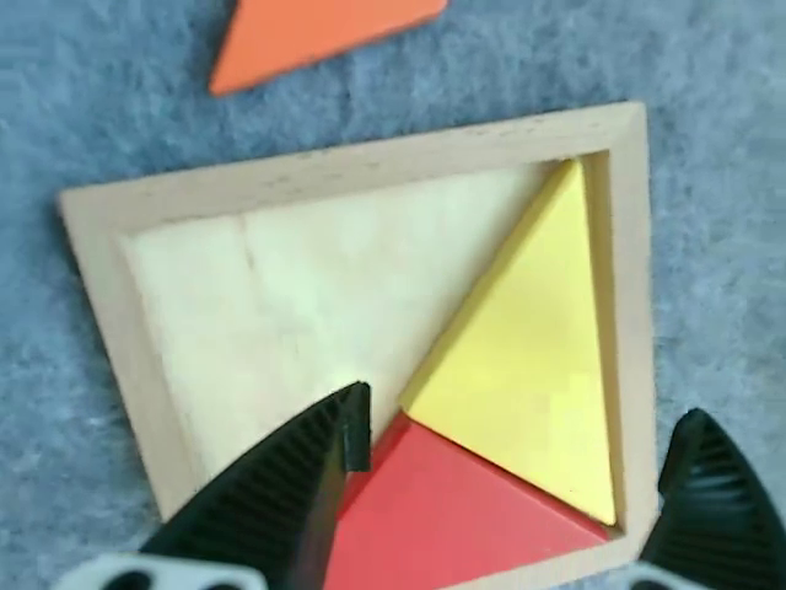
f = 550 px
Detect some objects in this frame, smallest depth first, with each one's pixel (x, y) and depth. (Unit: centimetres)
- orange block: [265, 39]; 10.2 cm
- wooden tray: [227, 300]; 11.9 cm
- yellow triangle block: [513, 379]; 12.9 cm
- red triangle block: [430, 513]; 13.3 cm

